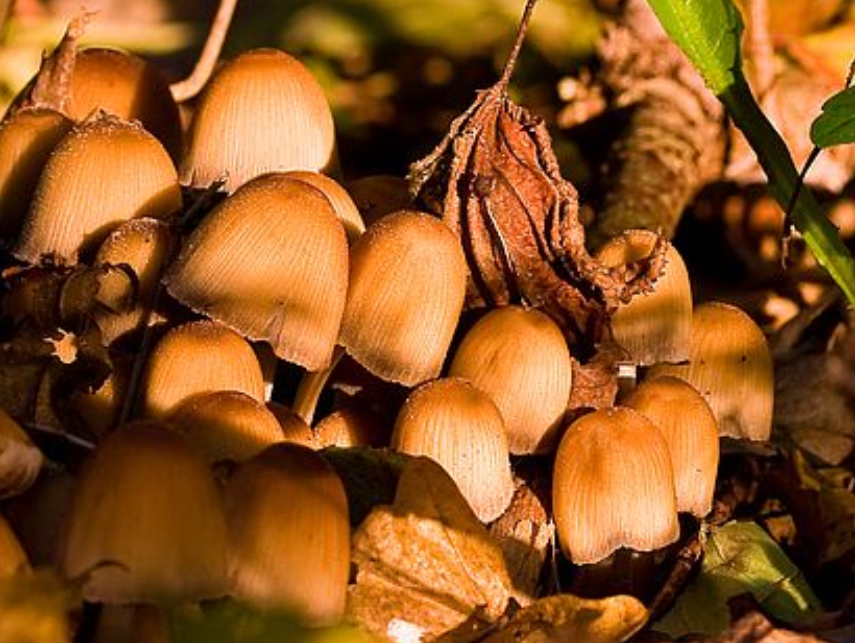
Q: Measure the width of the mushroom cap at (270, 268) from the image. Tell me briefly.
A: Something like 24 mm.
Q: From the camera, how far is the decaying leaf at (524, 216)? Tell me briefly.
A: Approximately 383 mm.
